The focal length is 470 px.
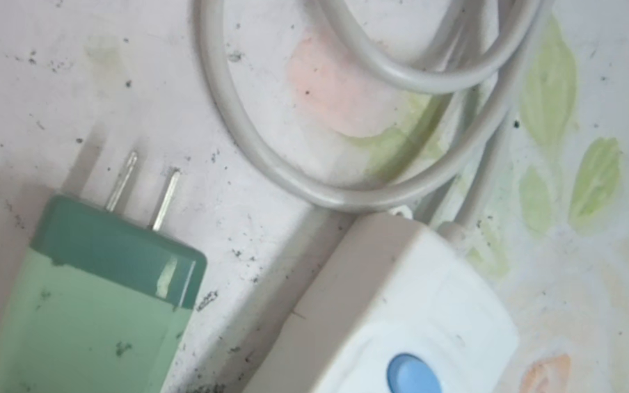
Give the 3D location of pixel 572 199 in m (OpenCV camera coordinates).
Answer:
(0.096, 0.001, 0.218)

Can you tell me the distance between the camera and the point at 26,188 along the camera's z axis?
0.110 meters

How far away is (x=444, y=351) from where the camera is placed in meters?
0.144

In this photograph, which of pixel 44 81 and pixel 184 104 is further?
pixel 184 104

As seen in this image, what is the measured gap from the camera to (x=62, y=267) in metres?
0.094

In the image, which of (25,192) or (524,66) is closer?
(25,192)

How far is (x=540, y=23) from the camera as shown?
175 mm

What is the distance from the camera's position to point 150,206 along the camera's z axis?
0.422ft

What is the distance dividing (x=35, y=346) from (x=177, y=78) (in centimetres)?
7.8

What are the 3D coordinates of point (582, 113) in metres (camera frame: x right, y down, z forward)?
(0.100, -0.031, 0.219)

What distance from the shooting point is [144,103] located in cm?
12.7

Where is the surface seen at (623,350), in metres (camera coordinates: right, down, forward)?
(0.122, 0.060, 0.235)

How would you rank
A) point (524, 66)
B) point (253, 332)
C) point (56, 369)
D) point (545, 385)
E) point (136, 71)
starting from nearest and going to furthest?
1. point (56, 369)
2. point (136, 71)
3. point (253, 332)
4. point (524, 66)
5. point (545, 385)

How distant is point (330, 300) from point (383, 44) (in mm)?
83

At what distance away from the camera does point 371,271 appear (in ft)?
0.463

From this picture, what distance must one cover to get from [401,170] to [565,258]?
3.31 inches

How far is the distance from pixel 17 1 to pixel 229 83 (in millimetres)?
61

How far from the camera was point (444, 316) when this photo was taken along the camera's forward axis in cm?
14.4

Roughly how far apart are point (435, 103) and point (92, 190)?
122 millimetres

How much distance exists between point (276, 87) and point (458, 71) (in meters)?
0.057

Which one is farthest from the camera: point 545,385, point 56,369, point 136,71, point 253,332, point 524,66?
point 545,385

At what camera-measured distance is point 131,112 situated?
12.5 cm
